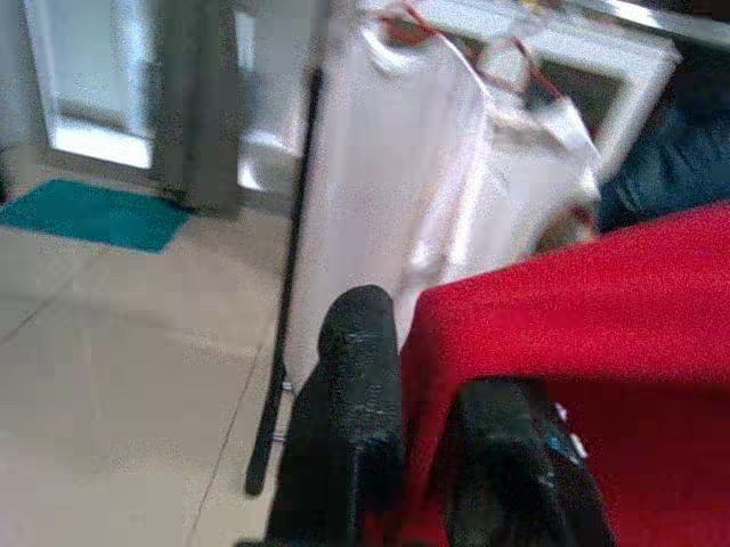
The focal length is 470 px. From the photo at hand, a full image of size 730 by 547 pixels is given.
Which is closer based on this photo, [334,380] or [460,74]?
[334,380]

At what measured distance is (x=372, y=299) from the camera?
0.255ft

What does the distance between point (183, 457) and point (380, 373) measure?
91.8 cm

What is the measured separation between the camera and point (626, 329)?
0.208 ft

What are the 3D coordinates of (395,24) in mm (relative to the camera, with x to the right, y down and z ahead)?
(38, -365, 658)

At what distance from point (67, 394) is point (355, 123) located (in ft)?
2.428

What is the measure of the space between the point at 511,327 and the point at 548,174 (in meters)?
0.633

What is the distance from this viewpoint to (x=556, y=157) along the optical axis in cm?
62.2

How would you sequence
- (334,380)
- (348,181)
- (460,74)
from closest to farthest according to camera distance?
1. (334,380)
2. (460,74)
3. (348,181)

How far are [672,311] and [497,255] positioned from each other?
67.6cm

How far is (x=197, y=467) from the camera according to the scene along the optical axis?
0.844 m

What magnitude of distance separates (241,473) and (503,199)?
2.208 feet

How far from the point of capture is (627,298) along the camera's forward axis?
0.214 ft

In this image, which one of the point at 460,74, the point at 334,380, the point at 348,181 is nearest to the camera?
the point at 334,380

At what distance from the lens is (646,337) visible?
63 millimetres

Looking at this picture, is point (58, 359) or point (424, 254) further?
point (58, 359)

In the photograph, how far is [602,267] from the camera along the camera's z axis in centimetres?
7.0

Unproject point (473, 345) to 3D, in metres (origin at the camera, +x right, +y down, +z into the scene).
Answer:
(0.015, 0.010, 0.064)

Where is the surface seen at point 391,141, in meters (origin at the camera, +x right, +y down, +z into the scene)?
(0.034, -0.201, 0.682)

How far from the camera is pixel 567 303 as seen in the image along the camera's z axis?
6.6 centimetres

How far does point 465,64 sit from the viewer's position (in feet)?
1.885

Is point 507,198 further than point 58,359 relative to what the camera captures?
No
